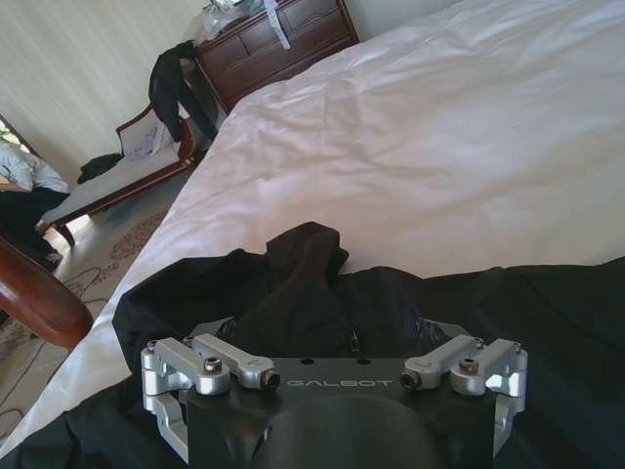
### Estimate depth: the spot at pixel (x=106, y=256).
2.88 m.

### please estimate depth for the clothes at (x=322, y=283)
0.35 m.

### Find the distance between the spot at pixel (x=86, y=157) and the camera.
3.89 m.

